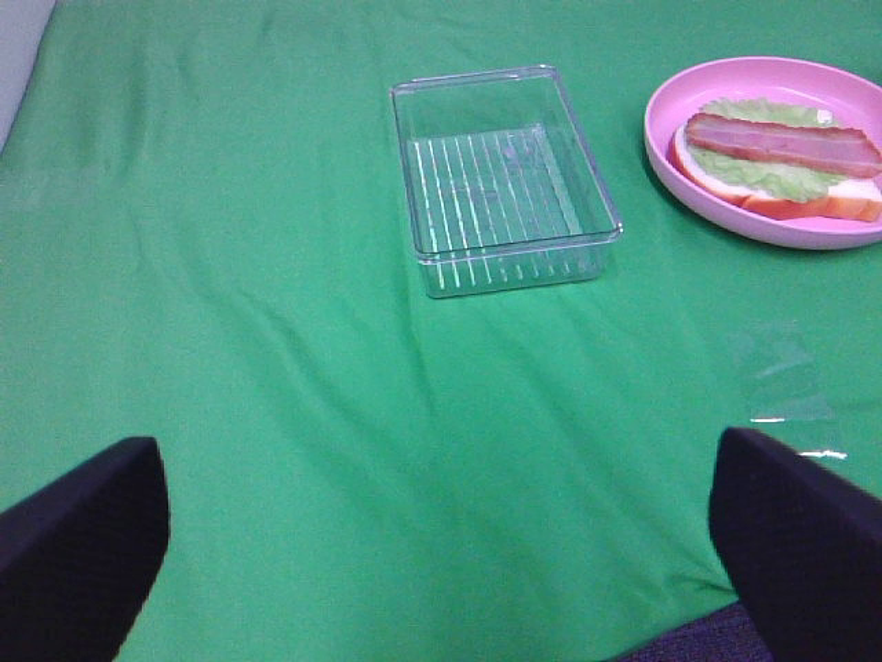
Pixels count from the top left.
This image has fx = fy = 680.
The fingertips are nine inches off the table.
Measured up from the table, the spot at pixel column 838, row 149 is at one inch.
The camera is fourteen inches above the table.
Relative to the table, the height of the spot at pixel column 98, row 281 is zero inches.
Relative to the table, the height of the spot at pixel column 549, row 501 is zero inches.
